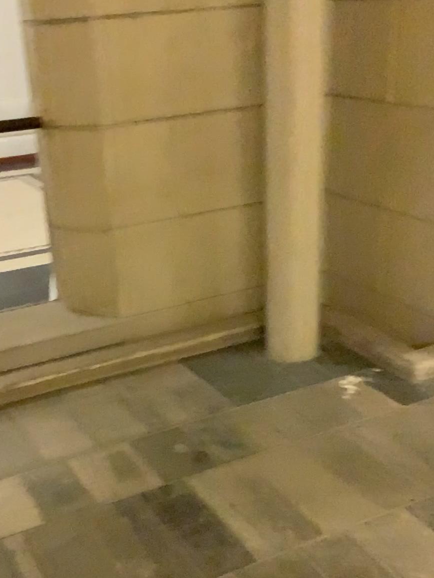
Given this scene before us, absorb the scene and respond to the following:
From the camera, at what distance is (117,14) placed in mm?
3022

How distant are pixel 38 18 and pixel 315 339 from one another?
170 centimetres

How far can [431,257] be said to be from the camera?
323cm

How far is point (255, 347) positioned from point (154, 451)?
3.00ft

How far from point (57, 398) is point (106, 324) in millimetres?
490

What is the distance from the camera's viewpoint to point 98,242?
3.30 meters

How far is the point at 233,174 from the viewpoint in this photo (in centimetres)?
346

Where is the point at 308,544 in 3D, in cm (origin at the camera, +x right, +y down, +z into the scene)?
(24, 69, 211)

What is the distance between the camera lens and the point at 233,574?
6.57ft

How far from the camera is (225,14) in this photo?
3.24 metres

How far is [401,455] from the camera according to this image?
2.52 meters

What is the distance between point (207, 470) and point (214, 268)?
4.13 feet

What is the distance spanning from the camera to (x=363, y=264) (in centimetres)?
364

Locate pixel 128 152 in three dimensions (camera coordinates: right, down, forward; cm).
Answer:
(-35, -54, 320)

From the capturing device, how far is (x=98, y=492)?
2.38m

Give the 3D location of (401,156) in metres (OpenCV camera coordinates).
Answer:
(0.74, -0.54, 3.29)
